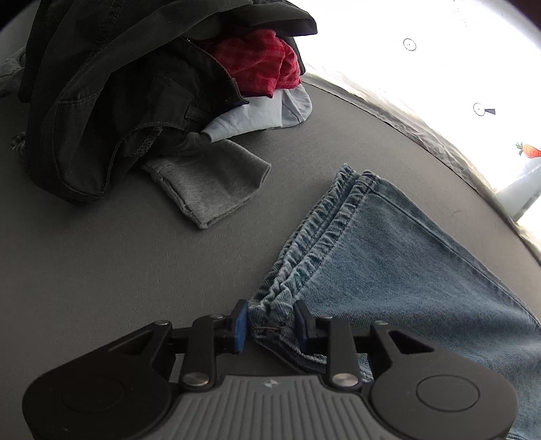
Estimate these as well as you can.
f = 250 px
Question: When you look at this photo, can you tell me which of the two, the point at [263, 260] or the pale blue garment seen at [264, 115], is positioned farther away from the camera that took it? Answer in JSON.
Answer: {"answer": "pale blue garment seen at [264, 115]"}

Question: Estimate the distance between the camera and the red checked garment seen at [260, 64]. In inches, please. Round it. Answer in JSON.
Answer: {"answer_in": 9}

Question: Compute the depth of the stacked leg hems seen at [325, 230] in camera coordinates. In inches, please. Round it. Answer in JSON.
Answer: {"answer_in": 8}

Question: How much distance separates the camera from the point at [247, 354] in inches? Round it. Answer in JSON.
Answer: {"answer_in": 6}

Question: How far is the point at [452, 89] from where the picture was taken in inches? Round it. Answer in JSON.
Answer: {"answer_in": 13}

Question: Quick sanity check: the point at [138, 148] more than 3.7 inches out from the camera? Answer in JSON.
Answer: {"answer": true}

